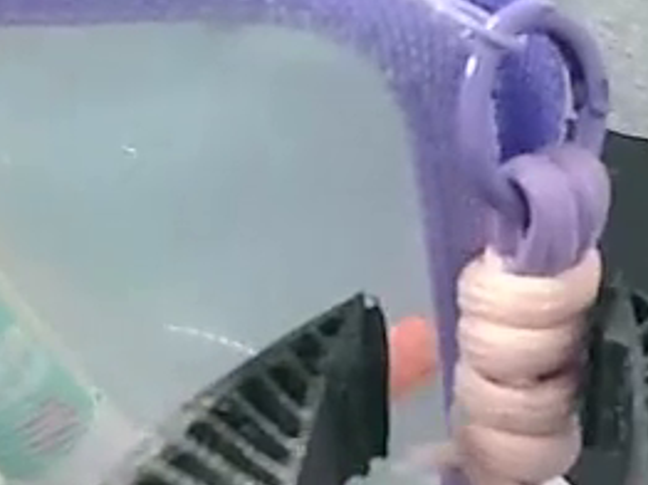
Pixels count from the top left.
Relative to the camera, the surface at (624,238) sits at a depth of 37.4cm.
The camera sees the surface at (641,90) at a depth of 52.5cm.
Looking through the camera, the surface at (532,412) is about 12.7cm away.
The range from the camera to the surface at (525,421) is 12.7cm.
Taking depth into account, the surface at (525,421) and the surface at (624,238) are 26.0cm apart.
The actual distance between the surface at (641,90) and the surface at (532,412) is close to 42.9cm.
